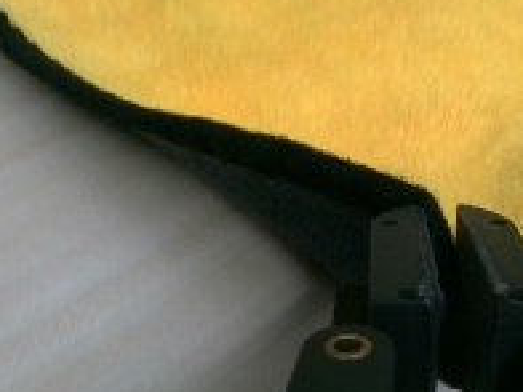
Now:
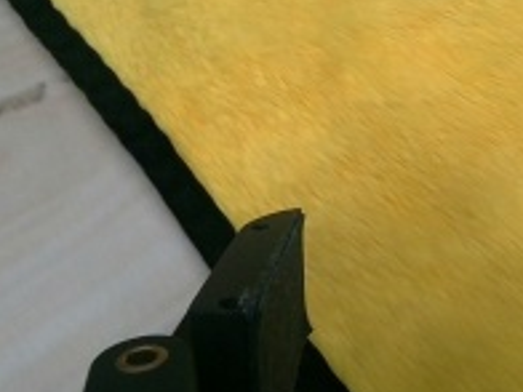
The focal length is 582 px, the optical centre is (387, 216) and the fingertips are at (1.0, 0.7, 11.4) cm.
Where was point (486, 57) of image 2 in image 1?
[287, 6]
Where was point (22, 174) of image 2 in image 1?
out of view
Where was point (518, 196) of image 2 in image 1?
[301, 101]
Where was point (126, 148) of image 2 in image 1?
out of view
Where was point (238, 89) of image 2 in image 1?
[73, 10]
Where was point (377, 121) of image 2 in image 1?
[190, 42]
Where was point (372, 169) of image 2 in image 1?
[182, 75]
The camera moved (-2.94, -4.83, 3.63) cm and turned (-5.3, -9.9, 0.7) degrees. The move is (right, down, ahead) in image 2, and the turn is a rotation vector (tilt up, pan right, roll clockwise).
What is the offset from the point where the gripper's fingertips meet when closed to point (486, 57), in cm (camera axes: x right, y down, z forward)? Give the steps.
Same point in image 1: (287, 6)
Lens distortion: small
With the camera's turn undone = (287, 6) rotated by (5.3, 9.9, -0.7) degrees = (384, -53)
Parallax in y = -53 - 57 = -110 px
Pixels from centre = -53 - 216 = -269 px
Depth = (focal length × move down - pixels from centre × move ahead) / parallax = (582 × (-4.83) - (-269) × 3.63) / (-110) = (-2811.06 - (-976.47)) / (-110) = -1834.59 / (-110) = 16.7 cm
Right of the camera = (x - centre x) × depth / focal length = (486 - 387) × 16.7 / 582 = 2.8 cm
Down from the camera = (y - centre y) × depth / focal length = (57 - 216) × 16.7 / 582 = -4.6 cm
From the fingertips = (right, down, depth) - fingertips = (2.8, -4.6, 16.7) - (1.0, 0.7, 11.4) = (1.8, -5.3, 5.3) cm
If I closed now, would that point be between the fingertips? no
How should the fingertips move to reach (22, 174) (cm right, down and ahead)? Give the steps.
Same point in image 1: out of view, so can't triangulate
Estimated depth ≈ 14.3 cm
Right of the camera = (x - centre x) × depth / focal length = (22 - 387) × 14.3 / 582 = -9.0 cm
Down from the camera = (y - centre y) × depth / focal length = (174 - 216) × 14.3 / 582 = -1.0 cm
From the fingertips = (right, down, depth) - fingertips = (-9.0, -1.0, 14.3) - (1.0, 0.7, 11.4) = (-10.0, -1.7, 2.9) cm
If I closed now, would that point be between the fingertips? no
